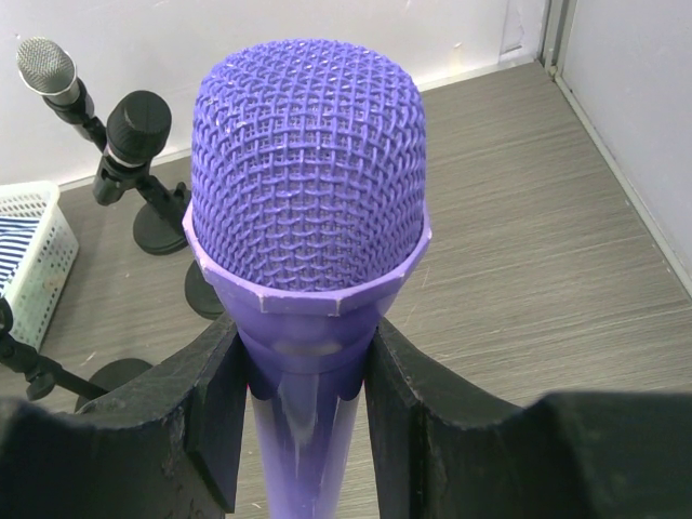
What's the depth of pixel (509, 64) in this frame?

27.8 inches

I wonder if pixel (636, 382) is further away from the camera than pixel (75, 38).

no

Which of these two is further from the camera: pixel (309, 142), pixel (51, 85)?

pixel (51, 85)

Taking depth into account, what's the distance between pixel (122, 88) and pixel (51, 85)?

10.5 inches

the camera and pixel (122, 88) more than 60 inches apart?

no

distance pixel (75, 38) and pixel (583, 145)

26.5 inches

